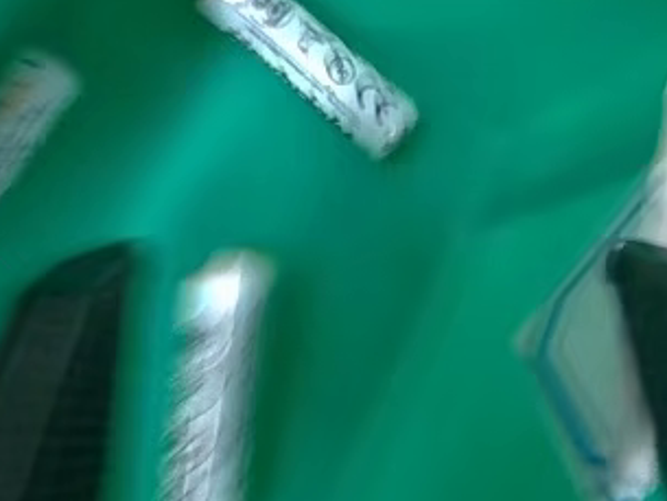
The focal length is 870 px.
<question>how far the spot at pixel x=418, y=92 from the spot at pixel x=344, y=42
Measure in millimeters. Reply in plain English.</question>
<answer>Close to 21 mm.</answer>
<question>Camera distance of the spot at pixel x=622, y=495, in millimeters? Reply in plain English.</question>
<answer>Looks like 104 mm.</answer>
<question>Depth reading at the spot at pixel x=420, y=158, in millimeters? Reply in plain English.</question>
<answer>I'd estimate 203 mm.</answer>
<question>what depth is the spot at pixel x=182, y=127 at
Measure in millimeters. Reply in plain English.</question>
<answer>Approximately 185 mm.</answer>
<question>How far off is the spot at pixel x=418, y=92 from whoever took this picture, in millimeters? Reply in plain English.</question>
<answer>It's roughly 201 mm from the lens.</answer>
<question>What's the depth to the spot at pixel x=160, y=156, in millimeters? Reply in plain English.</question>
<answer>About 182 mm.</answer>
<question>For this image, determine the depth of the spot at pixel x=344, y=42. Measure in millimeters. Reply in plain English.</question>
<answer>Close to 194 mm.</answer>
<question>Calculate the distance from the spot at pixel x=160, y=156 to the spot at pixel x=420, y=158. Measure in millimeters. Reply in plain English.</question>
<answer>Estimated: 61 mm.</answer>
